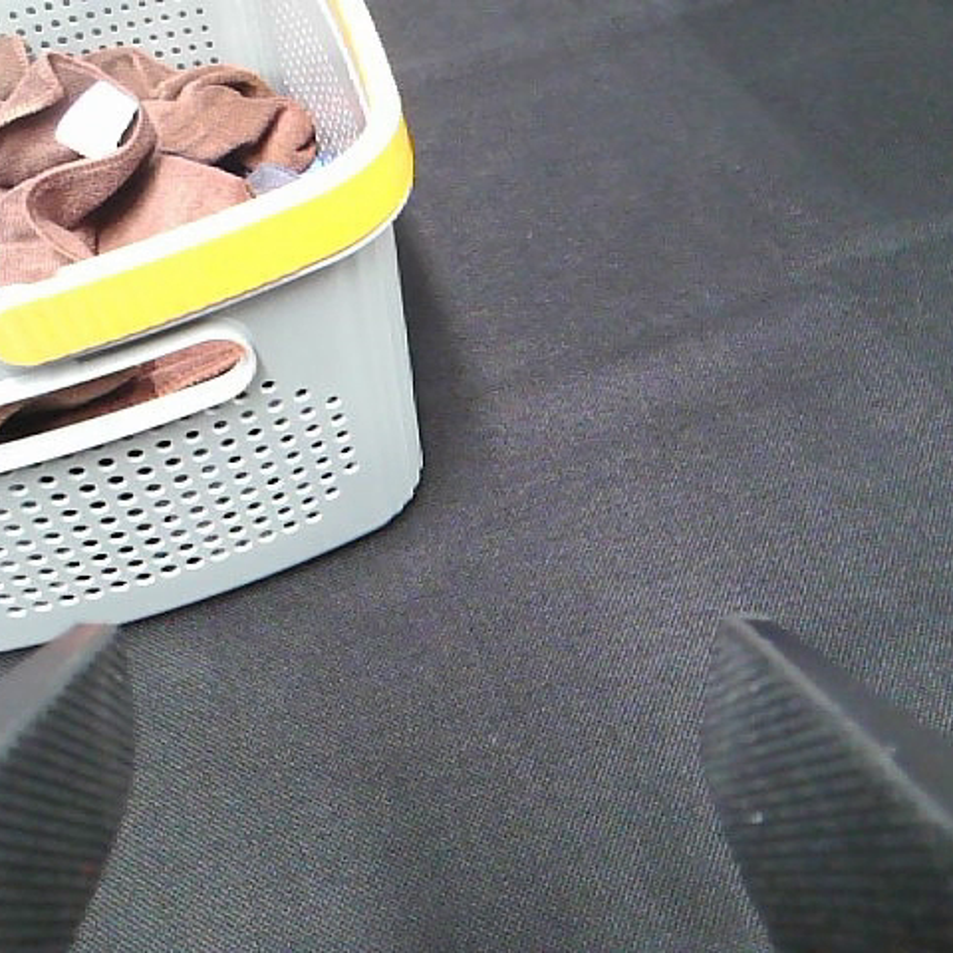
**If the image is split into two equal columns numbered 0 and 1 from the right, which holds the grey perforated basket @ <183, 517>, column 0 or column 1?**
column 1

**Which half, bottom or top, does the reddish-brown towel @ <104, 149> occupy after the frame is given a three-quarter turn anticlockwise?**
top

